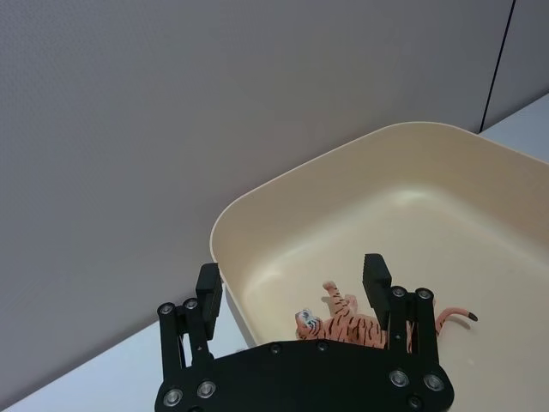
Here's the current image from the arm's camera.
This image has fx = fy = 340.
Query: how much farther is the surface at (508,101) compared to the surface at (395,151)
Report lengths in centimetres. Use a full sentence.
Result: The additional distance from the camera to the surface at (508,101), beyond the surface at (395,151), is 11.9 centimetres.
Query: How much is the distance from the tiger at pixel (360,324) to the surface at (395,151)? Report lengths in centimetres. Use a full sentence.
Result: Between the tiger at pixel (360,324) and the surface at (395,151), the distance is 17.4 centimetres.
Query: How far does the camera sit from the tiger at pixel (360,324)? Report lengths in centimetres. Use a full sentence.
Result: In camera coordinates, the tiger at pixel (360,324) has a depth of 22.9 centimetres.
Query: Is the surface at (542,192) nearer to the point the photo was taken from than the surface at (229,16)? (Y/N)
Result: N
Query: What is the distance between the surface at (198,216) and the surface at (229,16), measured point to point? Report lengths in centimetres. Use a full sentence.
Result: Taking depth into account, the surface at (198,216) and the surface at (229,16) are 13.7 centimetres apart.
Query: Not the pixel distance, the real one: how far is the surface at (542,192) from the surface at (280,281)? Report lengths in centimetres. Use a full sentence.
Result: The distance from the surface at (542,192) to the surface at (280,281) is 22.3 centimetres.
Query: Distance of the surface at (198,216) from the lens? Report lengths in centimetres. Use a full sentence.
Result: In camera coordinates, the surface at (198,216) has a depth of 25.7 centimetres.
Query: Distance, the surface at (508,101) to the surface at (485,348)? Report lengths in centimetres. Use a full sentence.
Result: The vector from the surface at (508,101) to the surface at (485,348) has a length of 35.4 centimetres.
